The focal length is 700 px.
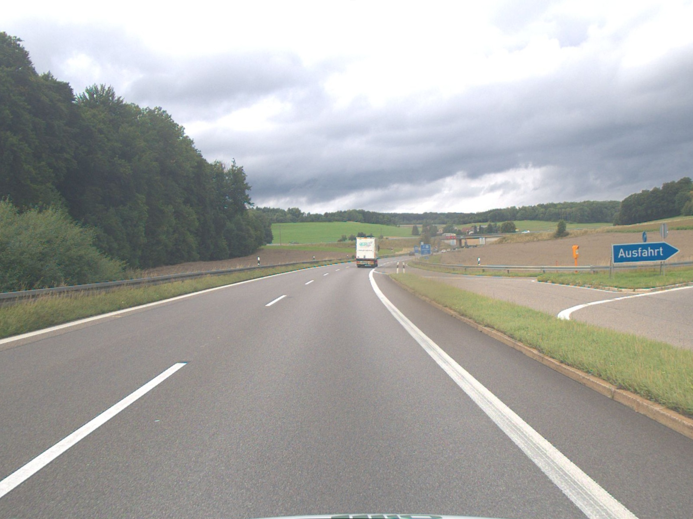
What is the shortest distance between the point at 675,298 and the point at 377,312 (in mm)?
12304

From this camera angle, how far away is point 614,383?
7967mm

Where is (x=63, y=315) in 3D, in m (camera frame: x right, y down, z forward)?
(-6.59, 1.25, 16.34)

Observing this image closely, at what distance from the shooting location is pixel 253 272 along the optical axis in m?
48.6

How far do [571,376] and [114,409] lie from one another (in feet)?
18.9

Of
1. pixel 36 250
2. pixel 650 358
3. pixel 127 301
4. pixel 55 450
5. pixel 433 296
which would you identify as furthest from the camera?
pixel 433 296

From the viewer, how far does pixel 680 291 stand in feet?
94.9

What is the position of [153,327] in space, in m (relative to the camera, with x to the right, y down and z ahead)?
(-4.19, 1.41, 15.18)

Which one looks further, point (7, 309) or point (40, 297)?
point (40, 297)

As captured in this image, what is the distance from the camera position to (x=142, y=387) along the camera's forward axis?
8244mm

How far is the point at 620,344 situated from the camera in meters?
10.2

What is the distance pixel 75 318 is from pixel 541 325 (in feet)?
35.8

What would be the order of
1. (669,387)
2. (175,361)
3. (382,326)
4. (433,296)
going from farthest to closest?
1. (433,296)
2. (382,326)
3. (175,361)
4. (669,387)

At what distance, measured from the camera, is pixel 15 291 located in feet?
56.6

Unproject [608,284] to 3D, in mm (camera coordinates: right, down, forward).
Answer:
(11975, 1080, 31946)

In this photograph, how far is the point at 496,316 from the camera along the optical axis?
15.0m

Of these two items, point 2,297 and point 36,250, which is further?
point 36,250

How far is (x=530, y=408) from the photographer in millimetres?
7223

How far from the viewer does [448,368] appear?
387 inches

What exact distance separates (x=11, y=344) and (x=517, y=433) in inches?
384

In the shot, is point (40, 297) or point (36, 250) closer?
point (40, 297)

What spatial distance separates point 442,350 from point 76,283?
12.5 meters

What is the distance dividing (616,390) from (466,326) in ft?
26.0
